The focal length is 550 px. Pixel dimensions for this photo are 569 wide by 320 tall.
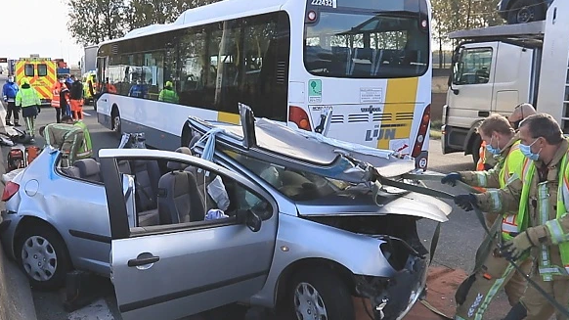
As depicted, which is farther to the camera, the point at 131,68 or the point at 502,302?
the point at 131,68

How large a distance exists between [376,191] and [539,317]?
1239 mm

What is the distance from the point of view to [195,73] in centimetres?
1069

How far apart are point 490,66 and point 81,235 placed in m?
8.12

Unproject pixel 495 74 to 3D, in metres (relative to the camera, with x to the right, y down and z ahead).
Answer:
(3.71, -1.50, 10.17)

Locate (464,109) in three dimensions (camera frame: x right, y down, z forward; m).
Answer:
(3.39, -0.95, 10.80)

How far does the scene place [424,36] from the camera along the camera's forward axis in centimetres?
864

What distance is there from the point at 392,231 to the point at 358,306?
79 centimetres

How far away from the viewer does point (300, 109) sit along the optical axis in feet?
25.8

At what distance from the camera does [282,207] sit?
3.97m

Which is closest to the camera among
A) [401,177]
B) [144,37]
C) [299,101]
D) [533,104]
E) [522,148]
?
[522,148]

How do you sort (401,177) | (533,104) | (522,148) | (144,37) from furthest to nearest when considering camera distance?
(144,37)
(533,104)
(401,177)
(522,148)

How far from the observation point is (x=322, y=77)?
311 inches

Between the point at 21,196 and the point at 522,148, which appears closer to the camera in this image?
the point at 522,148

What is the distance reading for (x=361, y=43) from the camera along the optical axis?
26.6 ft

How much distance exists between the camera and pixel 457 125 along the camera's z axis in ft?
36.1

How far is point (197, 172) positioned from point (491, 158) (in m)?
2.68

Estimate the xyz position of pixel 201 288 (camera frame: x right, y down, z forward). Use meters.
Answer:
(-0.56, 0.86, 3.69)

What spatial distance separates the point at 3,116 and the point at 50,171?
1860cm

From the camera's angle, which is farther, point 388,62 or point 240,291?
point 388,62

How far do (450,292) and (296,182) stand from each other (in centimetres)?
194

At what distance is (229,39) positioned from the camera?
947 cm

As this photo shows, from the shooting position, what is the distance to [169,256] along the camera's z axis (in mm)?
3514
